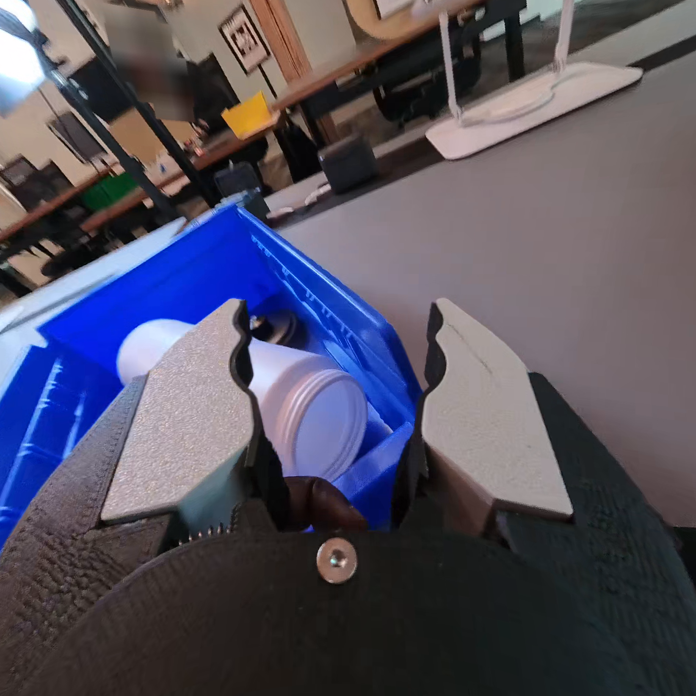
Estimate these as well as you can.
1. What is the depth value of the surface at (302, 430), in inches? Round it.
6 inches
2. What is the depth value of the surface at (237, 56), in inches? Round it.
88 inches
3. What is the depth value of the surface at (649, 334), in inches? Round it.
7 inches
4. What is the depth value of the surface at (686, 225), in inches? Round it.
9 inches
